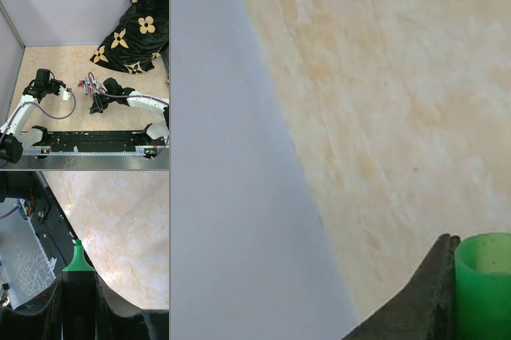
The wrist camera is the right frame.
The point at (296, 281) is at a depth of 64.5 cm.
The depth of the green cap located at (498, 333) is 10.3 cm.
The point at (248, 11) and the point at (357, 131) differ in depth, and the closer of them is the point at (357, 131).
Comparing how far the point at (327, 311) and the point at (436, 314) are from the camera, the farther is the point at (327, 311).
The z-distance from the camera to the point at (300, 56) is 53.3 cm.
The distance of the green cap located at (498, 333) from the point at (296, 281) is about 55.2 cm.
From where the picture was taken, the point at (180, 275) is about 59.7 cm away.
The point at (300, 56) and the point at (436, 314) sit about 45.5 cm from each other.
